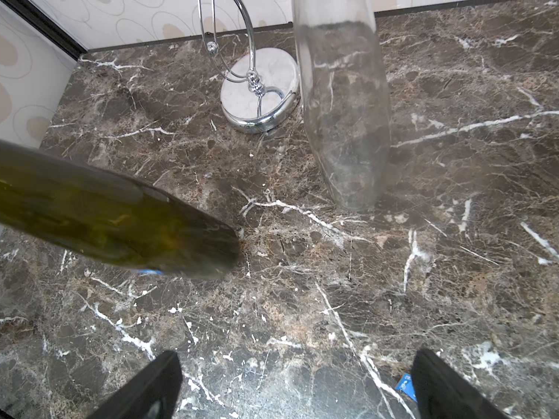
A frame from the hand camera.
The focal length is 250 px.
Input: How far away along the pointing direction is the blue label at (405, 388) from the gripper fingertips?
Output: 10 cm
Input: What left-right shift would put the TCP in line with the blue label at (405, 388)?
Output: Right: 12 cm
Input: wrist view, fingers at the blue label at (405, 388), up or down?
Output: Down
